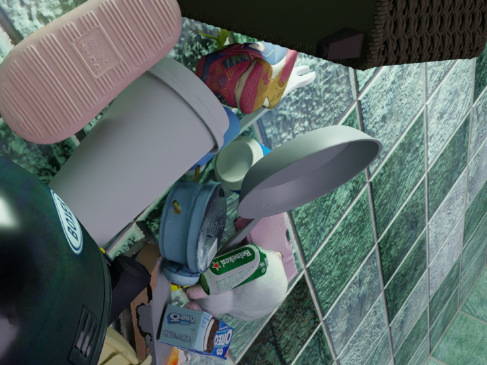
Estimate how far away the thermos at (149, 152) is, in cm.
65.2
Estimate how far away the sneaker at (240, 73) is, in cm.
78.5
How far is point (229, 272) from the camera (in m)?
0.867
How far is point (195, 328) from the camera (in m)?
0.882
